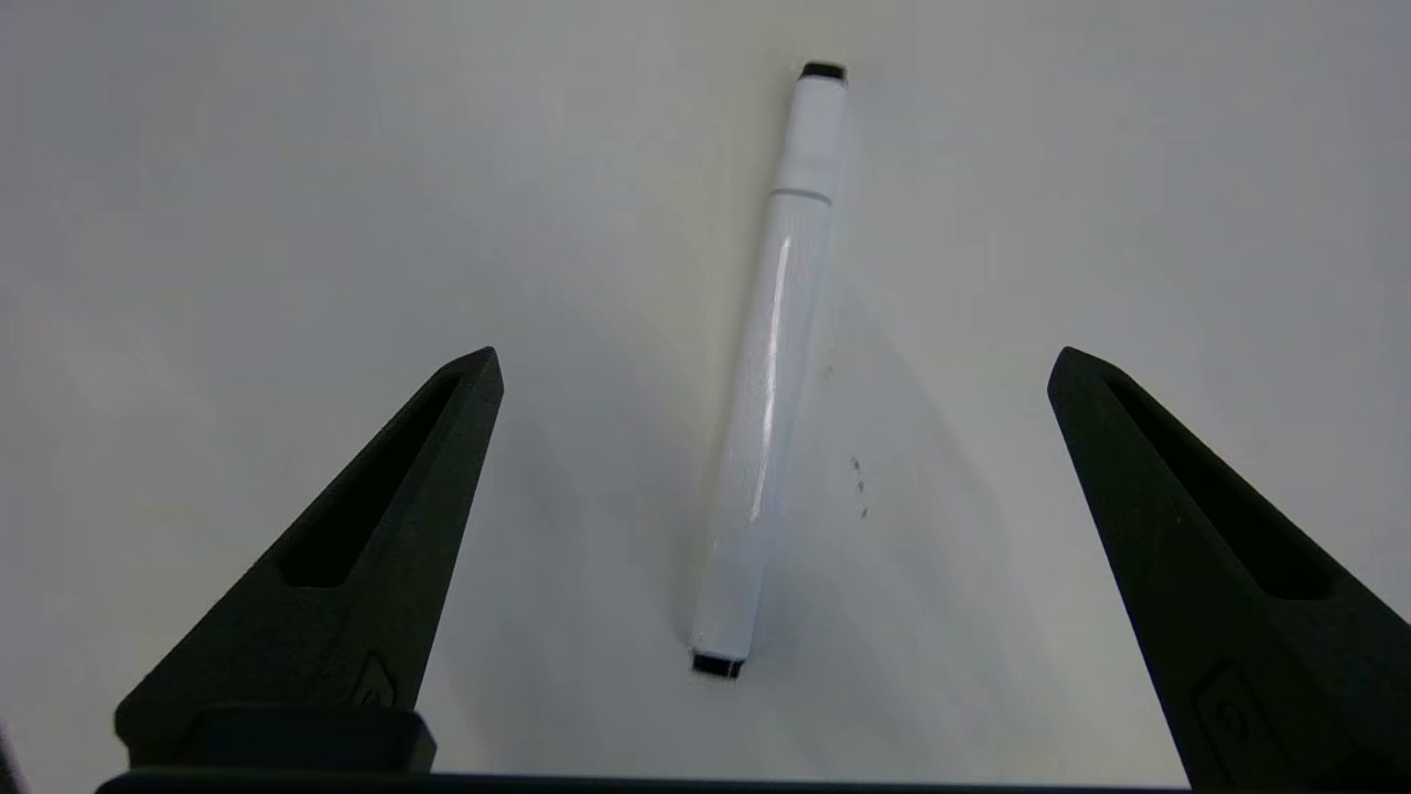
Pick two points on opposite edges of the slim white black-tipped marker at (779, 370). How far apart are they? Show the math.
Real size ≈ 2.0 cm
Edge pixels: (737, 363), (806, 376)
Size in the image = √((806 - 737)² + (376 - 363)²) = 70 px
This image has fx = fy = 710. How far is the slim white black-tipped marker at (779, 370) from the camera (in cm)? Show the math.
Depth = focal length × real size / size in the image = 710 × 2.0 / 70 = 20.3 cm
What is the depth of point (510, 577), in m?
0.18
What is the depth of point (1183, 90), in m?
0.22
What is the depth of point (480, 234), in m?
0.21
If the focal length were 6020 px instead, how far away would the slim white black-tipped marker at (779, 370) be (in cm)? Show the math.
Depth = focal length × real size / size in the image = 6020 × 2.0 / 70 = 172.0 cm
